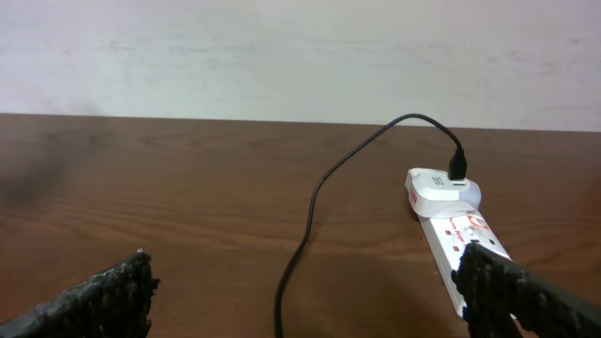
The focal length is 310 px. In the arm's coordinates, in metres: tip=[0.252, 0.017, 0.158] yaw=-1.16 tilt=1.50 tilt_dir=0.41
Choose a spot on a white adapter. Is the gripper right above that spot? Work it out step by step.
White adapter: pixel (445, 198)
Where the gripper would land: below the image
Offset right in the image ≈ 0.152 m
Offset up in the image ≈ 0.196 m
Image right, in the arm's axes = (cos(yaw), sin(yaw)) = (cos(-1.16), sin(-1.16)) = (0.399, -0.917)
Image up, in the arm's axes = (-sin(yaw), cos(yaw)) = (0.917, 0.399)
Move = offset right · image right + offset up · image up = 0.152 · (0.399, -0.917) + 0.196 · (0.917, 0.399) = (0.240, -0.061) m
Target = tip + move = (0.252, 0.017) + (0.240, -0.061) = (0.492, -0.044) m
Distance to move = √(0.240² + (-0.061)²) = 0.248 m
Lined up (within 0.02 m)? 0.248 ≥ 0.02, so no
